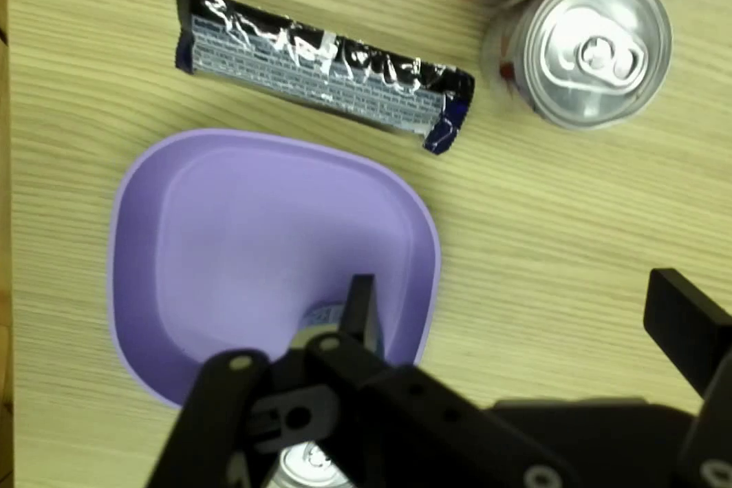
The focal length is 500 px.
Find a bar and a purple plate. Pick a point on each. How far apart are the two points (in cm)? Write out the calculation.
Bar: at (323, 72), depth: about 26.0 cm
Purple plate: at (268, 198), depth: about 29.9 cm
Gap across the image: about 7.4 cm
Depth gap = 29.9 - 26.0 = 3.9 cm
Straight-line distance = sqrt(gap across the image^2 + depth gap^2) = sqrt(7.4^2 + 3.9^2) = 8.4 cm
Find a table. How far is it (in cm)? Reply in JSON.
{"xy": [556, 219], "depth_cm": 31.1}
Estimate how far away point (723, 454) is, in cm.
7.1
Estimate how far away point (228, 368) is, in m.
0.103
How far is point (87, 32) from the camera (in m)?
0.269
